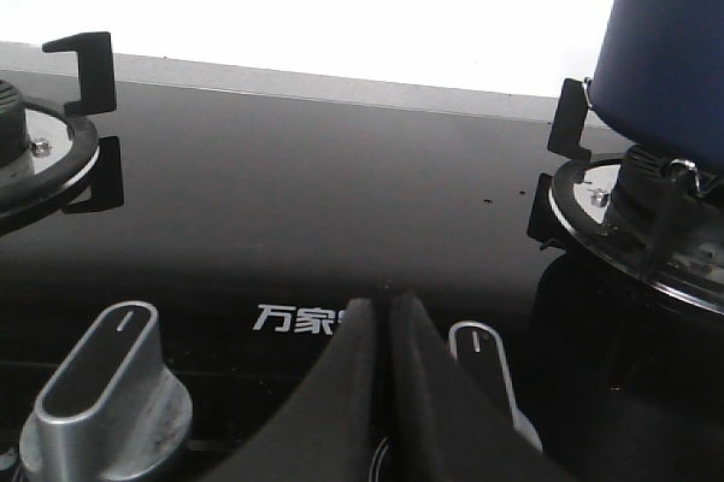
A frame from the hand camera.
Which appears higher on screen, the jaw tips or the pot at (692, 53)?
The pot at (692, 53).
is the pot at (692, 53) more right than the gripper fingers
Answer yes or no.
yes
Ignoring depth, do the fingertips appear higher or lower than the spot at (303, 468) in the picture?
Higher.
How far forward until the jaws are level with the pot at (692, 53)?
15 cm.
